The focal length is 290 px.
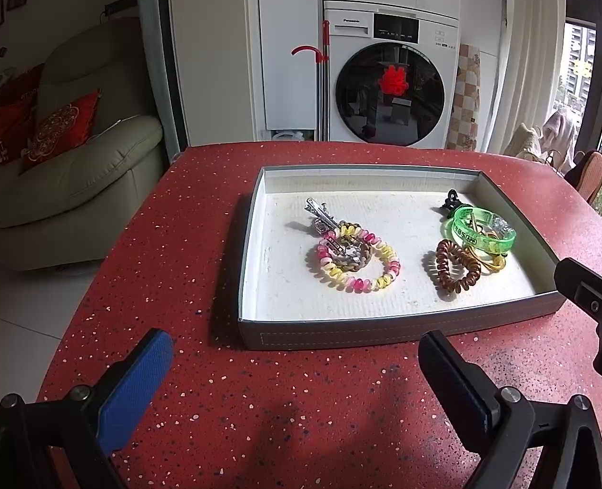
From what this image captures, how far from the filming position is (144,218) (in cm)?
32.8

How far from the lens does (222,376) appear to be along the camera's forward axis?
0.593ft

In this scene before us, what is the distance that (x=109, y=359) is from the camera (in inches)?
7.23

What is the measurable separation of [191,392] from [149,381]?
0.109 meters

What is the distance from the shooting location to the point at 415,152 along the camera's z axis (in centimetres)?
46.1

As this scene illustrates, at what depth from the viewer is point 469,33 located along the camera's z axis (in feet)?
3.230

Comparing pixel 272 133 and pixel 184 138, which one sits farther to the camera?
pixel 272 133

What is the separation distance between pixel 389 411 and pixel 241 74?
0.988 metres

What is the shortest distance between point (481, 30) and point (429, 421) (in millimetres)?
1666

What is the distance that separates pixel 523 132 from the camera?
2.420ft

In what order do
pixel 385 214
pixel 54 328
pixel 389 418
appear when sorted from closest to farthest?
pixel 389 418 < pixel 385 214 < pixel 54 328

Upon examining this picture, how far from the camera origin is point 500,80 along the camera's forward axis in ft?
3.660

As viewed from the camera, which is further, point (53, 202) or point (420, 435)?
point (53, 202)

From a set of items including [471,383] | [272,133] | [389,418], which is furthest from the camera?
[272,133]

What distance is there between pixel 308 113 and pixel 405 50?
52.5 centimetres

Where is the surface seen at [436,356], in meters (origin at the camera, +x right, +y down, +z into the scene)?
(0.046, 0.037, 0.087)

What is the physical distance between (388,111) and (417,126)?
0.533ft

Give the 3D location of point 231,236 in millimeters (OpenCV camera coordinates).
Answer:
(-71, -9, 295)

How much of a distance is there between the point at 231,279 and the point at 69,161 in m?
0.889

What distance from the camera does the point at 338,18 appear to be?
0.909m

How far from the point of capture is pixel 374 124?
121.0 cm

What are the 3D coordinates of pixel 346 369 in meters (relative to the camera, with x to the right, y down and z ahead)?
(0.031, 0.084, 0.184)
